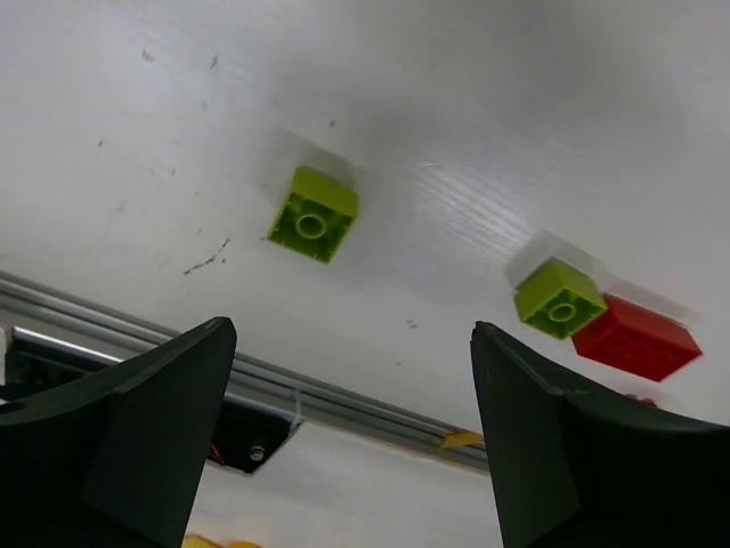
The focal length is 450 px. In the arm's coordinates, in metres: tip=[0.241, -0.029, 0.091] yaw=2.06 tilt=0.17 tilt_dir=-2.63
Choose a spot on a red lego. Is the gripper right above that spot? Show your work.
Red lego: at (632, 339)
Where the gripper would land: (353, 217)
Gap right in the image ≈ 0.155 m
Gap up in the image ≈ -0.077 m
Image right, in the arm's axes = (cos(yaw), sin(yaw)) = (cos(2.06), sin(2.06)) = (-0.470, 0.883)
Image up, in the arm's axes = (-sin(yaw), cos(yaw)) = (-0.883, -0.470)
Move = gap right * image right + gap up * image up = 0.155 * (-0.470, 0.883) + (-0.077) * (-0.883, -0.470) = (-0.005, 0.173) m
New position = tip + move = (0.241, -0.029) + (-0.005, 0.173) = (0.236, 0.144) m
Distance to move = sqrt((-0.005)^2 + 0.173^2) = 0.173 m
Lined up (within 0.02 m)? 0.173 >= 0.02, so no
